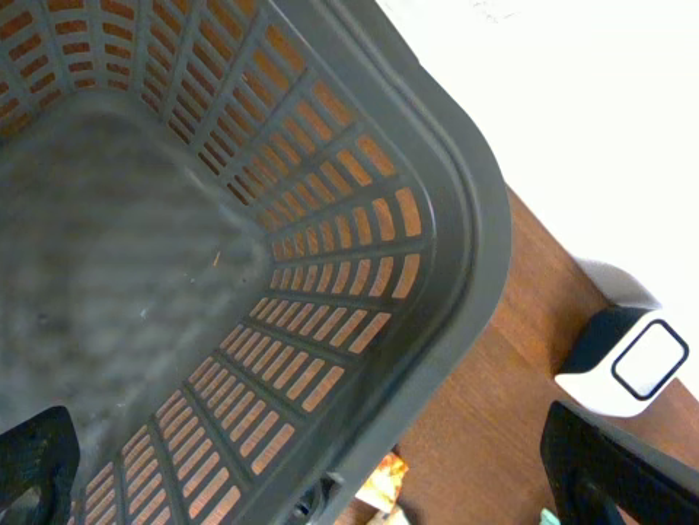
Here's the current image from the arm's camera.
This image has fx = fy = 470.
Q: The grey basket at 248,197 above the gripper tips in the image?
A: Yes.
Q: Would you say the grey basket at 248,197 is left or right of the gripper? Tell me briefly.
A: Left!
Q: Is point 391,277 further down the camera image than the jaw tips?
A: No.
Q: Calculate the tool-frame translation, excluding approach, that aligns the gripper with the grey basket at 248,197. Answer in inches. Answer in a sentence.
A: The gripper should go 2.2 inches left and 2.2 inches down.
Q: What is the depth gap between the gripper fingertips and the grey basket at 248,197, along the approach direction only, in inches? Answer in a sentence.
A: That'd be 12.5 inches.
